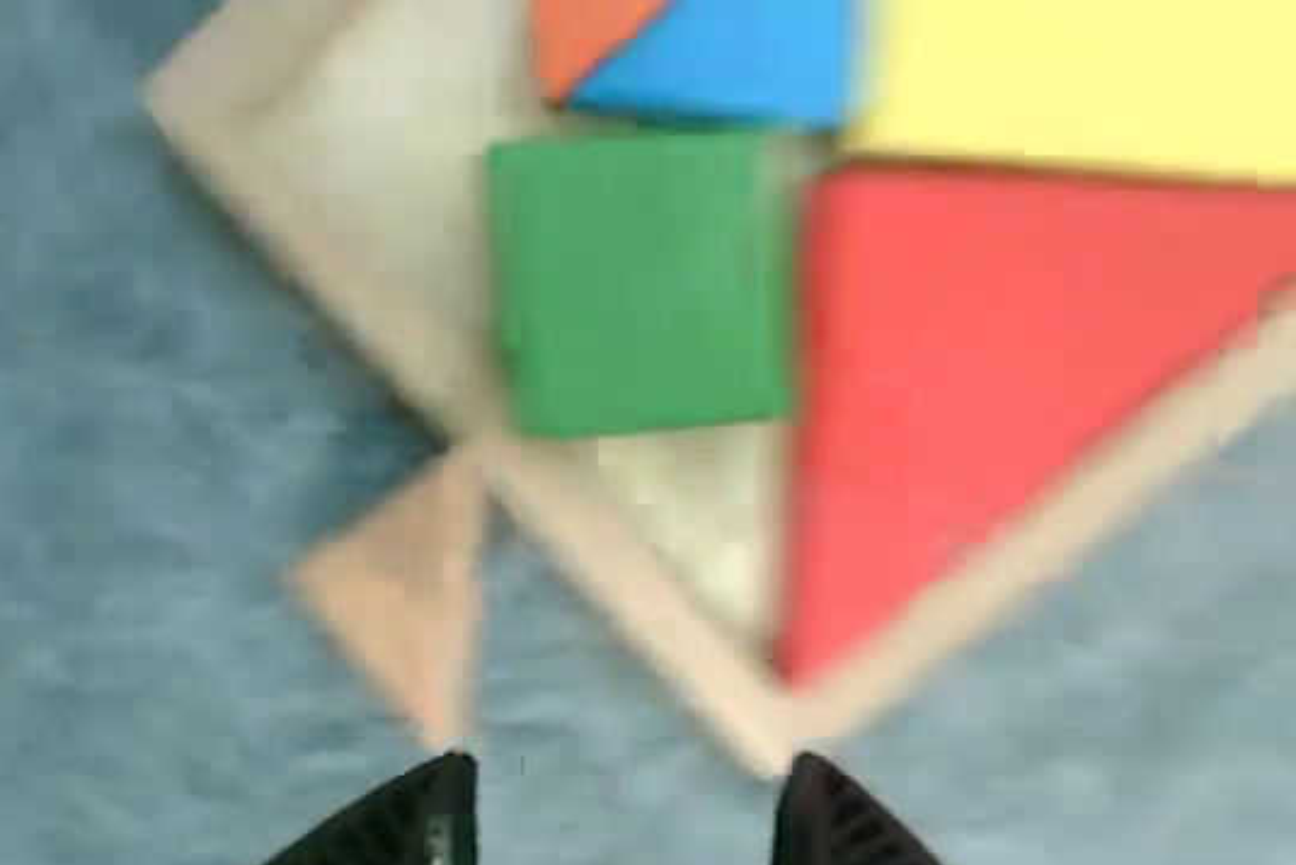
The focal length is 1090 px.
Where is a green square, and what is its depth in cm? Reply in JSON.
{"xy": [638, 282], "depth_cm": 13.6}
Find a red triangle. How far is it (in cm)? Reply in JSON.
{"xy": [982, 362], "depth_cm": 13.8}
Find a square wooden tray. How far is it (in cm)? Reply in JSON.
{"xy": [328, 241], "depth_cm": 13.7}
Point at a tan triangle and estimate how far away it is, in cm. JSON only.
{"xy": [403, 597], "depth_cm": 15.3}
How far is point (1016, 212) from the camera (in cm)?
13.4
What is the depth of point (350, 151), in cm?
14.0
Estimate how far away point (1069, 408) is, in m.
0.14
